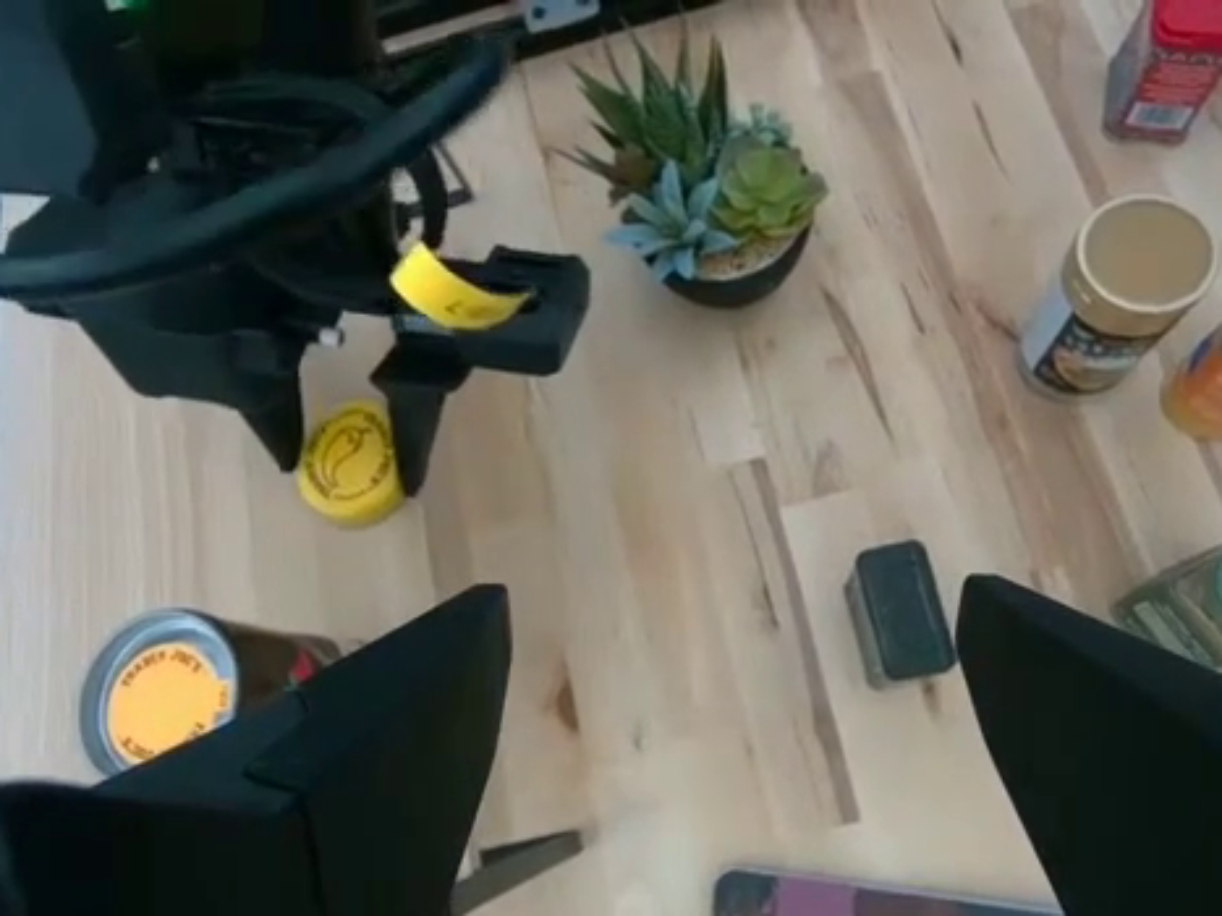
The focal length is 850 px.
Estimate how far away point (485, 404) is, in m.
0.512
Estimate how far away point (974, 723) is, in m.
0.424
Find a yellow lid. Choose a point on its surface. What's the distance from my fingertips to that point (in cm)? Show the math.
Where the fingertips would meet: at (741, 628), depth ≈ 11.0 cm
Yellow lid: at (346, 472), depth ≈ 33.4 cm
Forward = object depth - fingertip depth = 33.4 - 11.0 = 22.4 cm
Right of the fingertips ≈ -13.5 cm
Down from the fingertips ≈ -2.2 cm
Distance = √(forward² + right² + down²) = √(22.4² + (-13.5)² + (-2.2)²) = 26.2 cm
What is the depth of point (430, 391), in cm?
28.4
